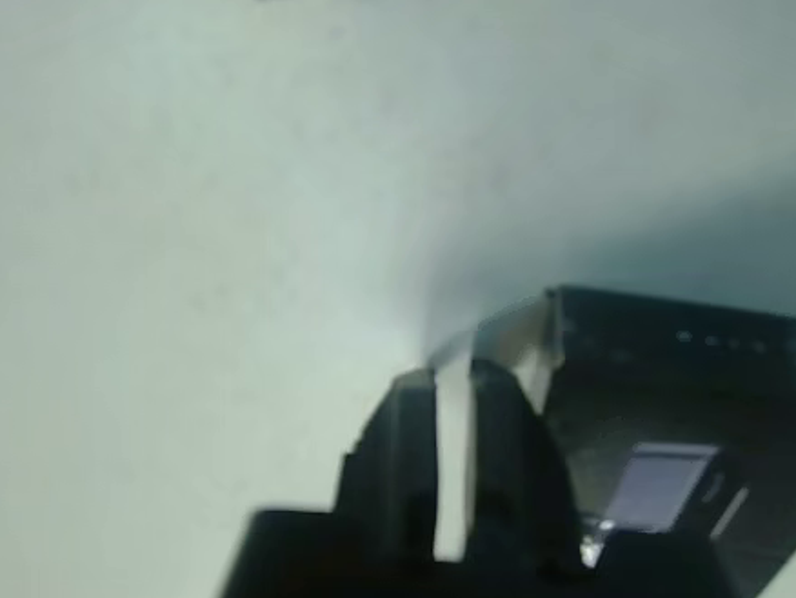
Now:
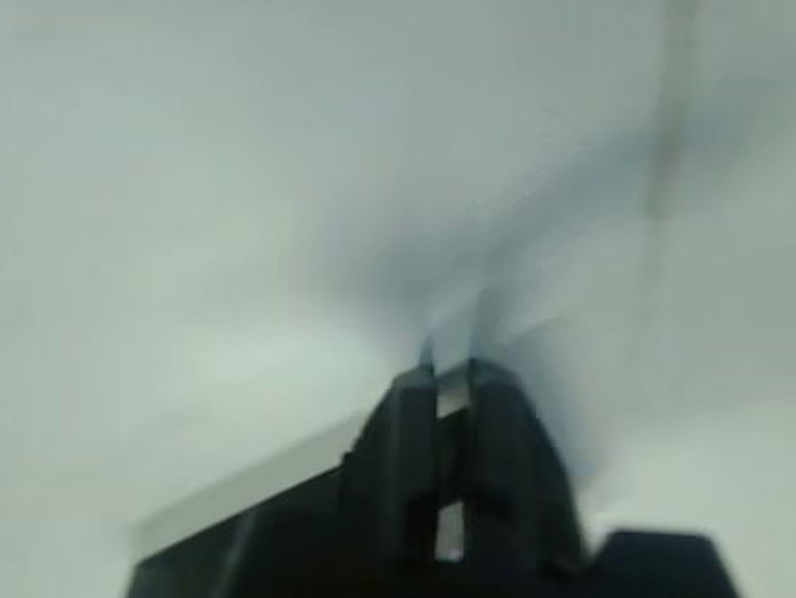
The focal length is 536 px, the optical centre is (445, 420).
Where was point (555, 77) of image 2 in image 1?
out of view
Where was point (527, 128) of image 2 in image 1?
out of view
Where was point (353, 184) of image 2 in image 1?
out of view
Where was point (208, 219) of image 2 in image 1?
out of view
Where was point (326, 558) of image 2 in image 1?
on the gripper
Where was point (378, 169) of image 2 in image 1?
out of view
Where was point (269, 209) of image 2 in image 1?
out of view
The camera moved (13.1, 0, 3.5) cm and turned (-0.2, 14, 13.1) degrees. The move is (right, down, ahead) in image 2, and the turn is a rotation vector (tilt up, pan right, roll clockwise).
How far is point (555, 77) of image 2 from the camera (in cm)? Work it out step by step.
Match in image 1: out of view, so can't triangulate
Estimated depth ≈ 7.8 cm
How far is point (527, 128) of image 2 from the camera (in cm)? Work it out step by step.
Match in image 1: out of view, so can't triangulate
Estimated depth ≈ 8.3 cm
